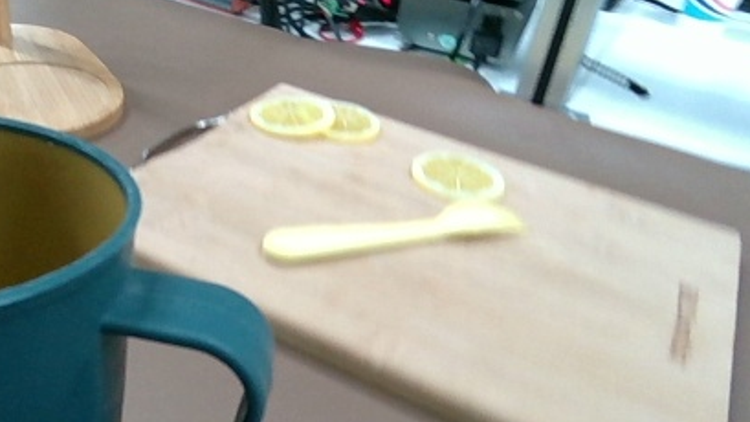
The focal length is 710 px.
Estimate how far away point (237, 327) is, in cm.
11.2
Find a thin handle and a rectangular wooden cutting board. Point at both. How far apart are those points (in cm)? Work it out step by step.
Thin handle: at (160, 307), depth ≈ 10.9 cm
Rectangular wooden cutting board: at (573, 340), depth ≈ 33.7 cm
Gap in the image plane ≈ 16.1 cm
Depth gap = 33.7 - 10.9 = 22.8 cm
Total distance = √(gap in the image plane² + depth gap²) = √(16.1² + 22.8²) = 27.9 cm
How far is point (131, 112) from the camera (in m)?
0.526
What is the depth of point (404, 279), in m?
0.361
